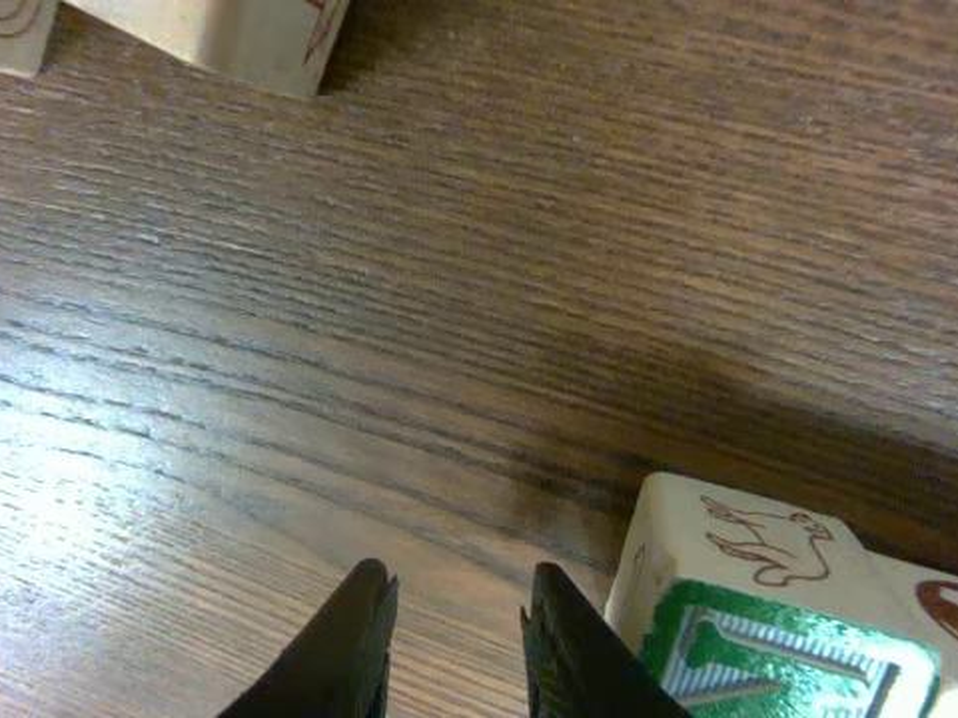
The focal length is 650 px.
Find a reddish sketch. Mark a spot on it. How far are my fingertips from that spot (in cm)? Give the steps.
Where the fingertips would meet: pixel (454, 595), depth: about 9.5 cm
Reddish sketch: pixel (777, 547), depth: about 8.3 cm
Ahead = object depth - fingertip depth = 8.3 - 9.5 = -1.2 cm
Right of the fingertips: about 4.2 cm
Down from the fingertips: about -1.0 cm
Straight-line distance = sqrt(ahead^2 + right^2 + down^2) = sqrt((-1.2)^2 + 4.2^2 + (-1.0)^2) = 4.5 cm
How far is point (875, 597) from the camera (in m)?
0.076
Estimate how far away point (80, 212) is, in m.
0.112
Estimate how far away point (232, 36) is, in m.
0.072
